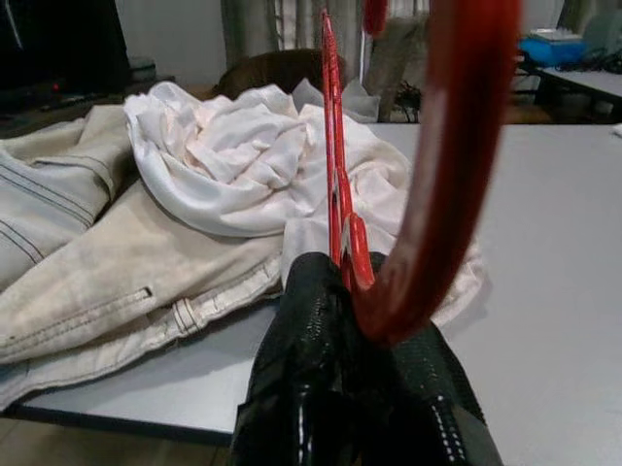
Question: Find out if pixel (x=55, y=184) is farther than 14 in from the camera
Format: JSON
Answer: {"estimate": false}

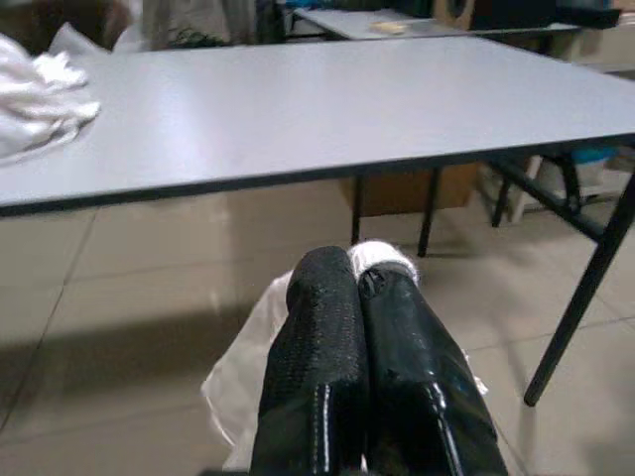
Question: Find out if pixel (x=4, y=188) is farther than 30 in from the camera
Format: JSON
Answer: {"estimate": false}

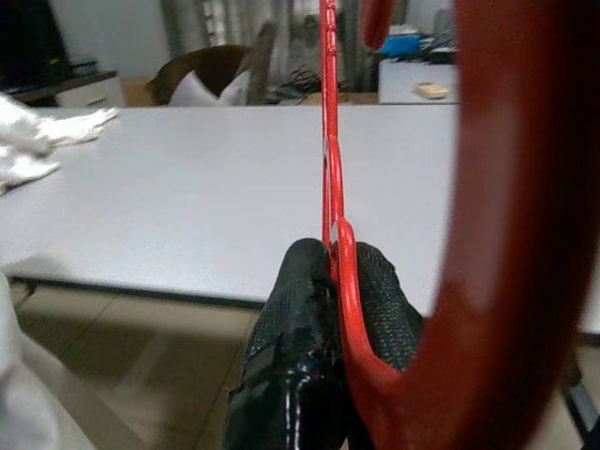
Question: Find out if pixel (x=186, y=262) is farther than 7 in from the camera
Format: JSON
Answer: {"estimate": true}

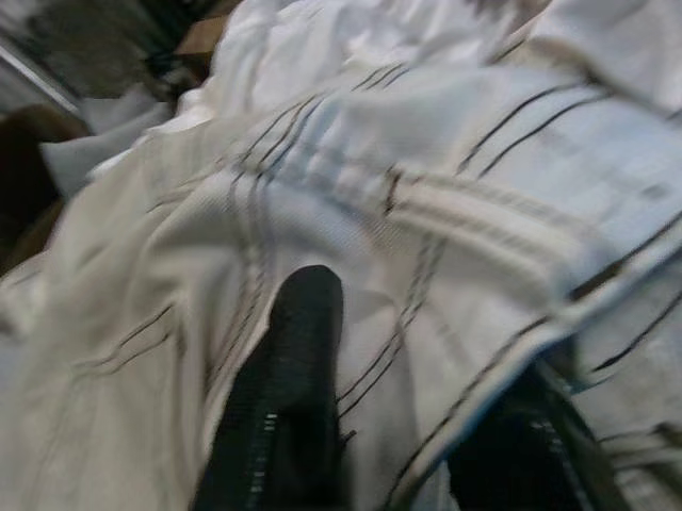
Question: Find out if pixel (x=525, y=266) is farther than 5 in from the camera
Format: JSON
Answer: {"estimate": false}

